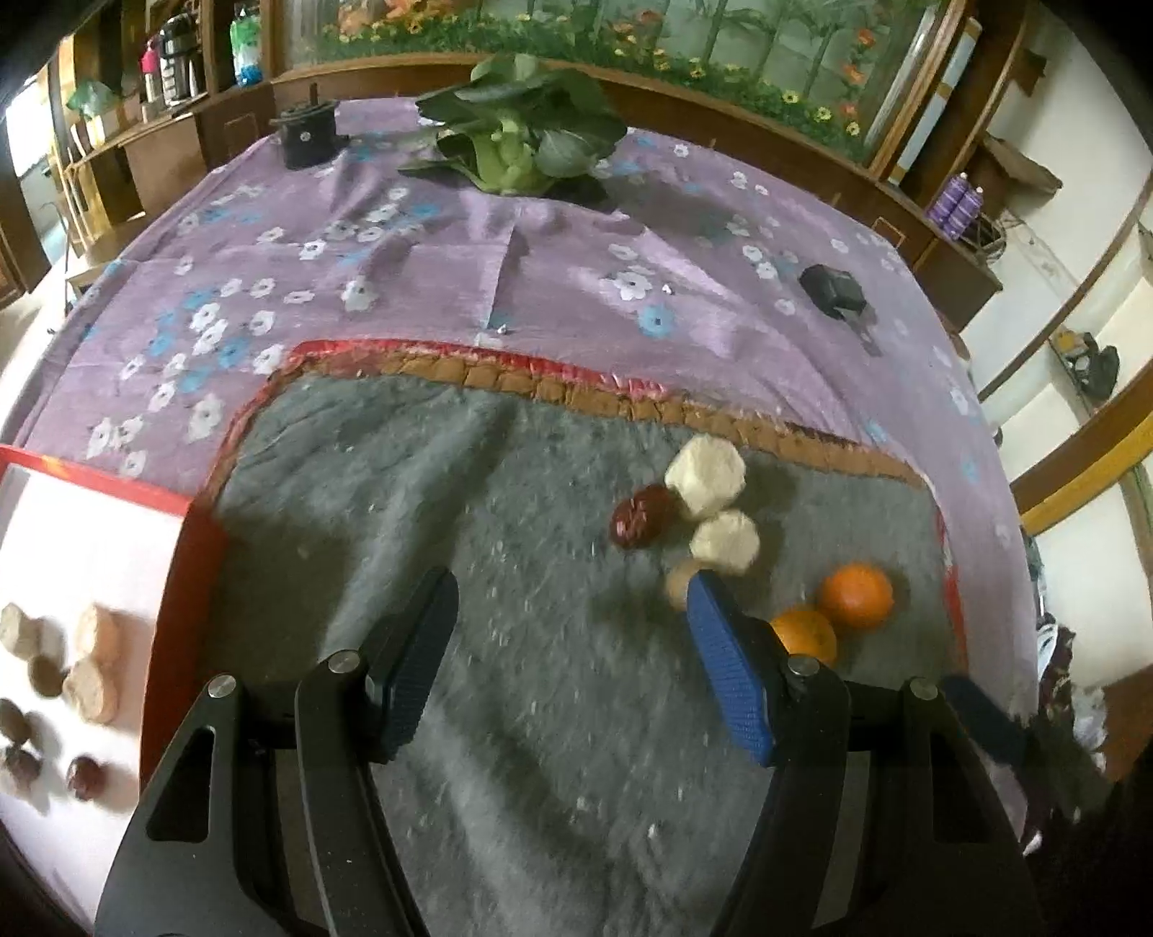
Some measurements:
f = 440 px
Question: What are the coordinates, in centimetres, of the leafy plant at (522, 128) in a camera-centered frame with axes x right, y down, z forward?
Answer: (-3.4, -24.2, 24.5)

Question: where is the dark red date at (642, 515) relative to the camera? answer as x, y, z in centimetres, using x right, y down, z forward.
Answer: (2.7, 1.7, 16.3)

